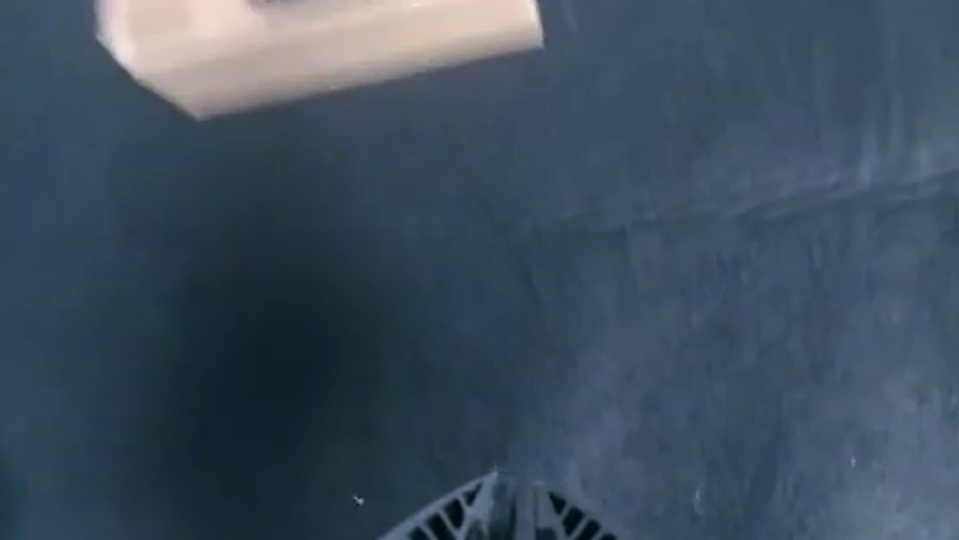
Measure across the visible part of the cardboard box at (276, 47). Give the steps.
Actual span ~ 16.0 cm
Endpoints: (105, 47), (538, 47)
Apparent span = 538 - 105 = 433 px
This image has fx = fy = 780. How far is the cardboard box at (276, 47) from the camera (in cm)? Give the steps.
Distance from the camera = focal length * actual span / apparent span = 780 * 16.0 / 433 = 28.8 cm
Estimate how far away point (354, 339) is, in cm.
31.4
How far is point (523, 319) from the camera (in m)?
0.304
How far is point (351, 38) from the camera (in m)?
0.292
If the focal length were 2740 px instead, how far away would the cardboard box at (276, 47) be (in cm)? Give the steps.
Distance from the camera = focal length * actual span / apparent span = 2740 * 16.0 / 433 = 101.2 cm
